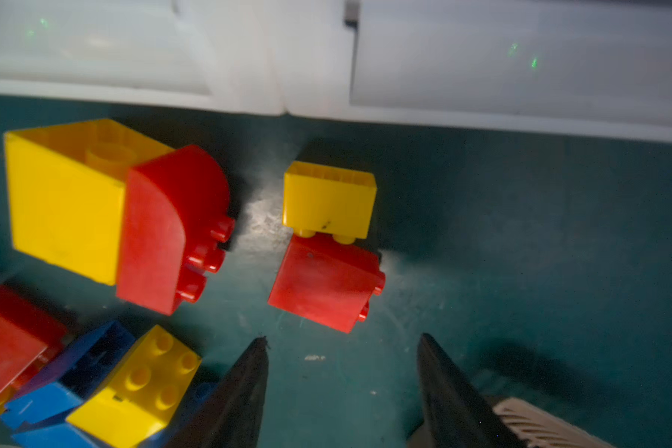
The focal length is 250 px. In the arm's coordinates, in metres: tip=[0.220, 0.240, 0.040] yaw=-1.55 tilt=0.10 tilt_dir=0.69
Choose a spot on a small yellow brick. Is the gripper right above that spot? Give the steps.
Small yellow brick: pixel (329, 196)
Spot straight below the gripper: (335, 320)
Error right in the image ≈ -0.003 m
Error up in the image ≈ 0.053 m
Image right, in the arm's axes = (cos(yaw), sin(yaw)) = (cos(-1.55), sin(-1.55)) = (0.021, -1.000)
Image up, in the arm's axes = (-sin(yaw), cos(yaw)) = (1.000, 0.021)
Move = error right * image right + error up * image up = -0.003 * (0.021, -1.000) + 0.053 * (1.000, 0.021) = (0.053, 0.004) m
New position = tip + move = (0.220, 0.240) + (0.053, 0.004) = (0.273, 0.244) m
Distance to move = sqrt(0.053^2 + 0.004^2) = 0.053 m
Lined up (within 0.02 m)? 0.053 >= 0.02, so no
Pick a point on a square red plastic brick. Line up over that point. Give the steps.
Square red plastic brick: pixel (329, 279)
Spot straight below the gripper: (335, 320)
Error right in the image ≈ -0.003 m
Error up in the image ≈ 0.020 m
Image right, in the arm's axes = (cos(yaw), sin(yaw)) = (cos(-1.55), sin(-1.55)) = (0.021, -1.000)
Image up, in the arm's axes = (-sin(yaw), cos(yaw)) = (1.000, 0.021)
Move = error right * image right + error up * image up = -0.003 * (0.021, -1.000) + 0.020 * (1.000, 0.021) = (0.020, 0.003) m
New position = tip + move = (0.220, 0.240) + (0.020, 0.003) = (0.240, 0.243) m
Distance to move = sqrt(0.020^2 + 0.003^2) = 0.02022 m
Already lined up (within 0.02 m)? 0.02022 >= 0.02, so no
